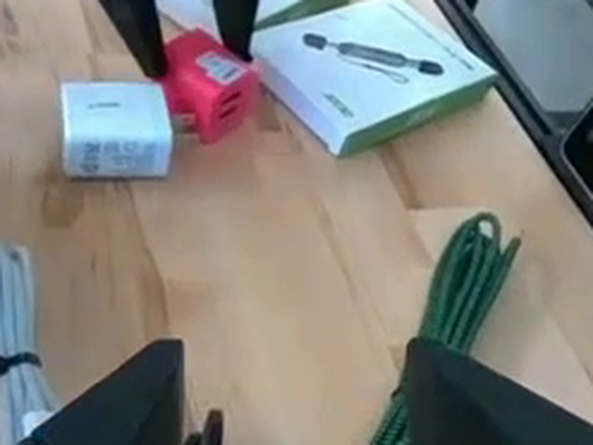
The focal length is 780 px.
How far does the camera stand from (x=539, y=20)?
222.7 cm

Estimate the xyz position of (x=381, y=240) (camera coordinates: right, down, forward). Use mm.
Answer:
(37, 8, 353)

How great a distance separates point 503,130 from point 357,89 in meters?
0.088

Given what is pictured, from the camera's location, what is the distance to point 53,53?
388mm

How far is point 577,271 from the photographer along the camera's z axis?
1.211 ft

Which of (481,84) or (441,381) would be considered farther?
(481,84)

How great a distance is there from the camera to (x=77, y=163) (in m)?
0.322

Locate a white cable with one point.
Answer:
[17,326]

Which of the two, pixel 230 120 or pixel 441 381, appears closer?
pixel 441 381

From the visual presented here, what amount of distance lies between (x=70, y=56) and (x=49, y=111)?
0.148ft

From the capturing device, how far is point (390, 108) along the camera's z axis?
397 mm

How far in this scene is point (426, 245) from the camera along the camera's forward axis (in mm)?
358

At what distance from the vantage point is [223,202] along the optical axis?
34.5 cm

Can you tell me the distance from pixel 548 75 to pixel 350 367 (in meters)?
1.892

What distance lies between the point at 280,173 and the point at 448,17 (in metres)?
0.201

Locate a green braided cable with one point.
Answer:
(460, 293)

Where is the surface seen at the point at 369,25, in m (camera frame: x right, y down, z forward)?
(0.040, -0.111, 0.445)

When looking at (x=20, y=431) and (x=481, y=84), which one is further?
(x=481, y=84)

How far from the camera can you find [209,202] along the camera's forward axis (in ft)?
1.126
